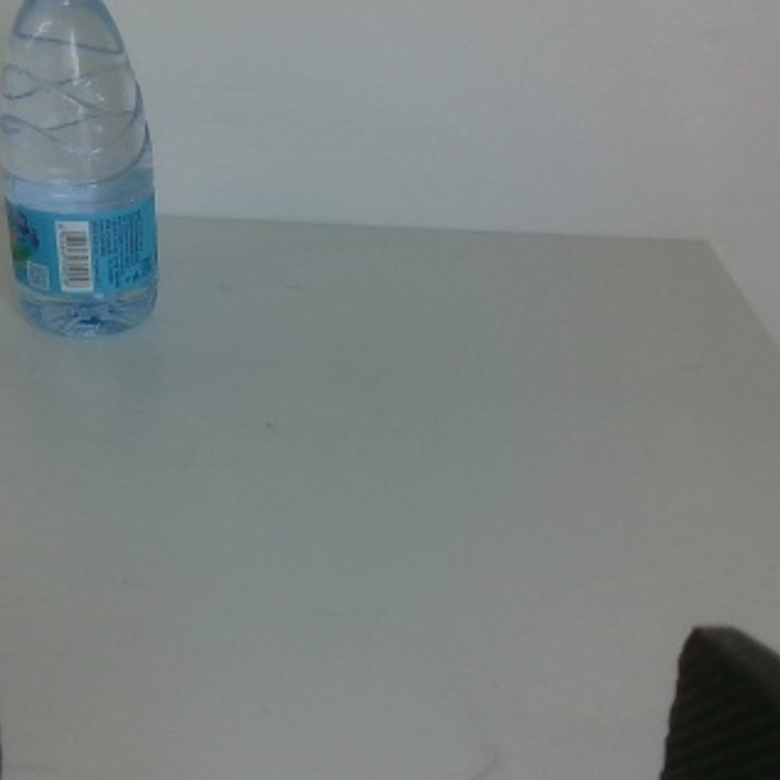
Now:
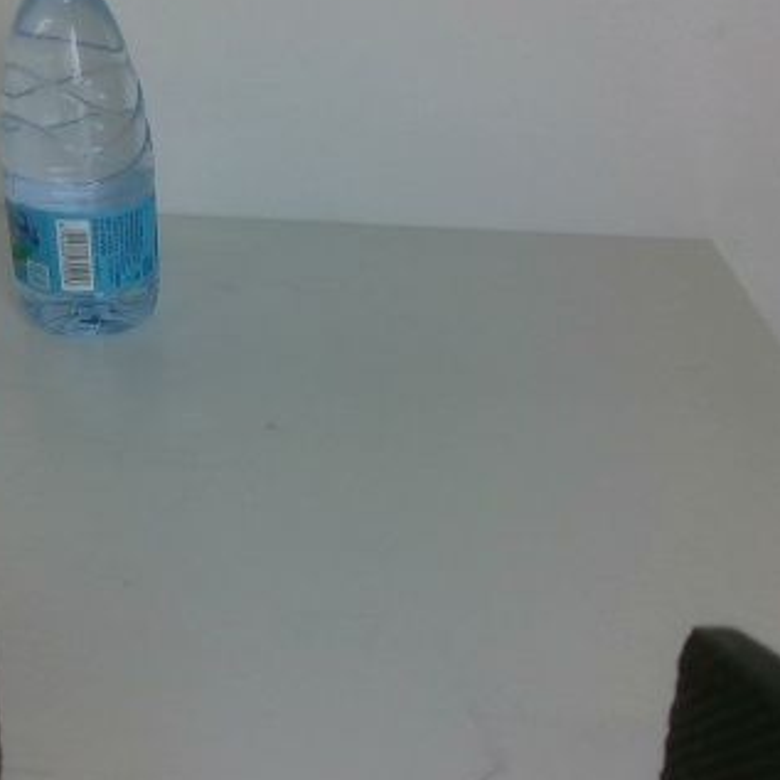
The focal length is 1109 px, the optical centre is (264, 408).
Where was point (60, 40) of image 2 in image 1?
[59, 42]
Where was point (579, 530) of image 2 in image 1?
[576, 529]
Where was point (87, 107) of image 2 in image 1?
[86, 108]
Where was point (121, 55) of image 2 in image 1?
[121, 57]
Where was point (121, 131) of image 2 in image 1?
[120, 133]
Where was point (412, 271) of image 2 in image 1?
[410, 273]
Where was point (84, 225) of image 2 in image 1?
[84, 226]
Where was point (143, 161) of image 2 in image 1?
[142, 162]
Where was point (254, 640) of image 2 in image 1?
[253, 639]
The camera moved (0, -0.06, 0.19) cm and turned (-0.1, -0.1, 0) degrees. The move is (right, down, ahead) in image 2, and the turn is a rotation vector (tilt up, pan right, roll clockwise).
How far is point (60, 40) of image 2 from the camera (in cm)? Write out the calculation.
In image 1: (59, 42)
Lens distortion: small
Without the rotation = (59, 42) rotated by (0.1, 0.1, 0) degrees = (61, 40)
Parallax in x = 61 - 60 = 1 px, too small to triangulate
Depth ≈ 46.3 cm
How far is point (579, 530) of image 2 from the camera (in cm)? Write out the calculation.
In image 1: (576, 529)
Lens distortion: small
Without the rotation = (576, 529) rotated by (0.1, 0.1, 0) degrees = (578, 527)
Parallax in y = 527 - 530 = -3 px, too small to triangulate
Depth ≈ 40.2 cm
